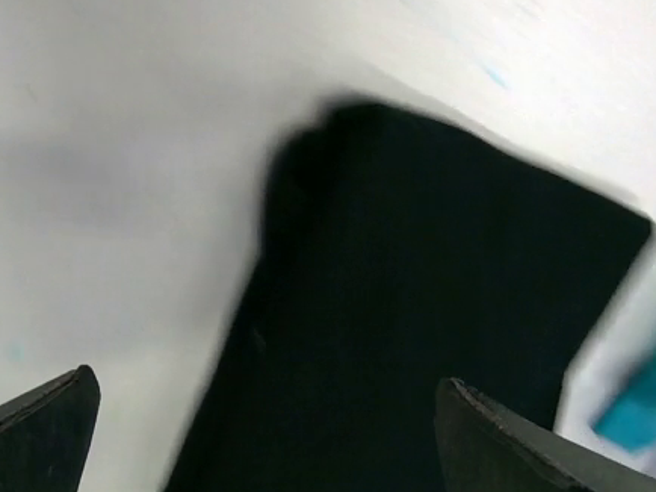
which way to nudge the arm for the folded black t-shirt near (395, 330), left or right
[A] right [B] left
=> [A]
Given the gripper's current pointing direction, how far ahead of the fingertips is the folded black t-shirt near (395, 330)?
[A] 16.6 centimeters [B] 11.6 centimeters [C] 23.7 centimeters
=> [B]
